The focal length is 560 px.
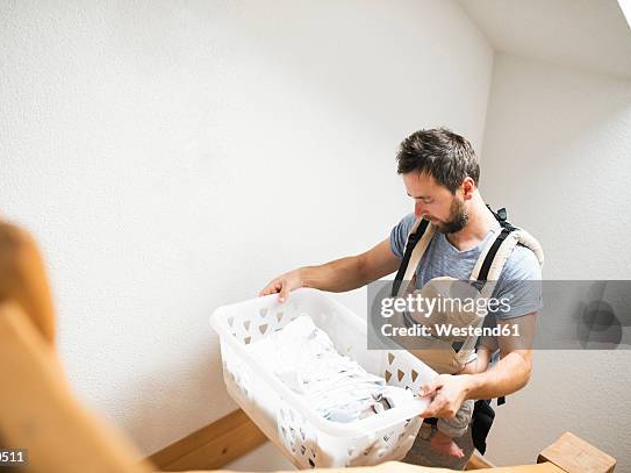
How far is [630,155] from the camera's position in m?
1.71

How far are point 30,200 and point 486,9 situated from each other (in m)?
1.43

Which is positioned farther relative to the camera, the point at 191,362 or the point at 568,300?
the point at 568,300

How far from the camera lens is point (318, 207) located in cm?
169

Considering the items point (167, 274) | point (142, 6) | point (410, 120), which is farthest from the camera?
point (410, 120)

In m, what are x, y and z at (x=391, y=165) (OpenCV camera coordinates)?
(0.25, -0.24, 1.87)

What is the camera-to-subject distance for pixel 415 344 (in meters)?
1.45

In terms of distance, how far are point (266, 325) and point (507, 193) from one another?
1118 millimetres

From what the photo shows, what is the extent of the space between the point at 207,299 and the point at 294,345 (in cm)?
33

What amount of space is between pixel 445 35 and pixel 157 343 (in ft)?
4.30

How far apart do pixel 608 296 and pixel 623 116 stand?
1.85 feet

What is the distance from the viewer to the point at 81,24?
1.06 m

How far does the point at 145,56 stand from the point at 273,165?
0.46 m

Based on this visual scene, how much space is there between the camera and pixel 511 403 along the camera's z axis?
211 cm

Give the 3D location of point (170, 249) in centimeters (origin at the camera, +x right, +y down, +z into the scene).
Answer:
(-35, 3, 135)

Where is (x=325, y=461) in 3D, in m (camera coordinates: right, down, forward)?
(0.02, 0.42, 1.05)

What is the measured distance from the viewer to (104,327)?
1274 mm

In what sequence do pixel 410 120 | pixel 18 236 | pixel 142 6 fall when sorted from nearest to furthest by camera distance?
pixel 18 236 < pixel 142 6 < pixel 410 120

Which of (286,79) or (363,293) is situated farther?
(363,293)

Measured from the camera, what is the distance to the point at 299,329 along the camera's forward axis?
1310 mm

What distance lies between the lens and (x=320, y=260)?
1760 mm

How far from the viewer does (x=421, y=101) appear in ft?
6.08

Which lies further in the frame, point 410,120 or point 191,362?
point 410,120
